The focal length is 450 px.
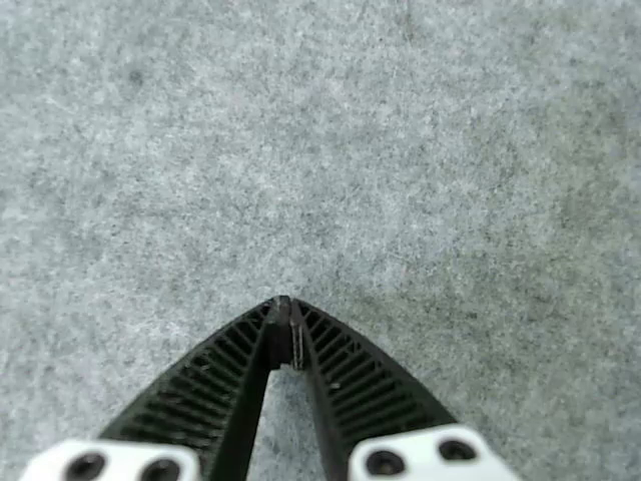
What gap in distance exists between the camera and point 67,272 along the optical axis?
0.15 meters

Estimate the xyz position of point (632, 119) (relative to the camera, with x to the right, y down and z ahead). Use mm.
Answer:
(95, -34, 133)

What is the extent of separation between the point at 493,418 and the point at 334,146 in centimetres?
9.3

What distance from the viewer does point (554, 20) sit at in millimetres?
140

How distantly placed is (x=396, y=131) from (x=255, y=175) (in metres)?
0.05

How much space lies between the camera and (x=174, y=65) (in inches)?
6.16

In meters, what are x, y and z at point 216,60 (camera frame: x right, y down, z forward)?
(-0.031, -0.059, 0.154)

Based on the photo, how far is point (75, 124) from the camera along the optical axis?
16.0 centimetres

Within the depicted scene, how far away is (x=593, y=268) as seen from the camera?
0.429ft

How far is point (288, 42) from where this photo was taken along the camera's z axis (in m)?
0.15

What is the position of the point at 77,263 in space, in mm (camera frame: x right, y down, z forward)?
(-77, 9, 154)

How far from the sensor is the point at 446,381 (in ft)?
0.44

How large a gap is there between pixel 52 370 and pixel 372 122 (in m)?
0.13

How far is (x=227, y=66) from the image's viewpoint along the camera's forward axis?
0.15 meters

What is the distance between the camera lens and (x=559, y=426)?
12.8 centimetres

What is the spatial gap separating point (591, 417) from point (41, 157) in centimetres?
19.2

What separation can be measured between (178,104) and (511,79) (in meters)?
0.11

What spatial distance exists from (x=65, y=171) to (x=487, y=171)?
0.458 ft
